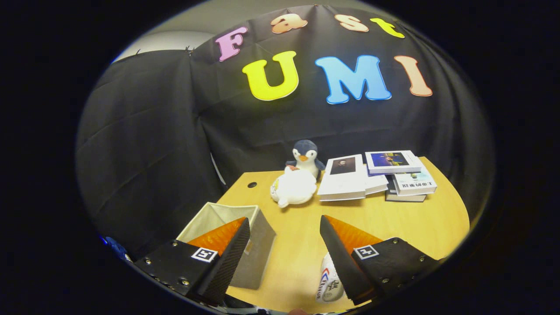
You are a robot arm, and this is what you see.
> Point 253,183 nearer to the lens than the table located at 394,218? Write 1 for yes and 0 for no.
0
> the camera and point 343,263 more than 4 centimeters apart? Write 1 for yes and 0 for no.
1
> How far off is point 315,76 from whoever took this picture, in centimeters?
about 59.7 centimeters
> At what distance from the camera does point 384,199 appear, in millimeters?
about 417 millimeters
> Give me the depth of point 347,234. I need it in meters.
about 0.096 meters
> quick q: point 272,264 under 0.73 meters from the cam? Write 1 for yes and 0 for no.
1
